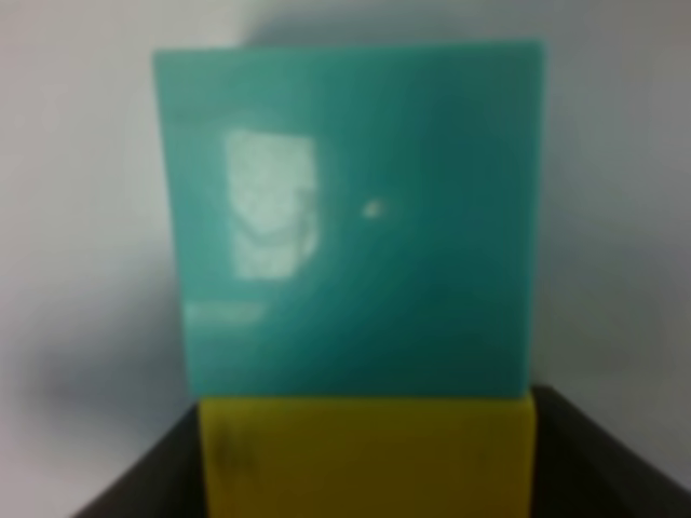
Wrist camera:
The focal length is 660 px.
The loose teal block seen at (351, 216) is the target. How far do I shift sideways and vertically to align?
A) 3 mm to the left, 48 mm up
B) 3 mm to the left, 48 mm down
A
Please report the distance between the lens and the loose teal block seen at (351, 216).
A) 19 mm
B) 39 mm
C) 80 mm
C
